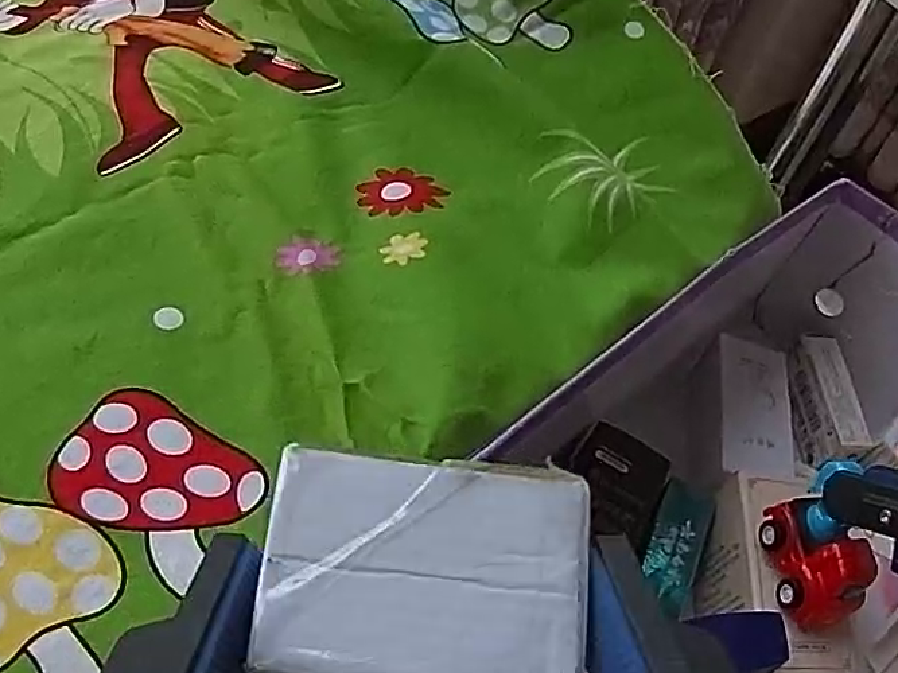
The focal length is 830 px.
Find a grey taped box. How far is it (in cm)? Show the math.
Pixel: (426, 594)
Edge pixels: (260, 575), (584, 607)
Apparent size = sqrt((584 - 260)^2 + (607 - 575)^2) = 326 px
True size ≈ 4.3 cm
Distance = focal length * true size / apparent size = 830 * 4.3 / 326 = 10.9 cm
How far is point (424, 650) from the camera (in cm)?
10.1
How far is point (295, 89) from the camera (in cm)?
34.6
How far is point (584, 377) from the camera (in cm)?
27.9
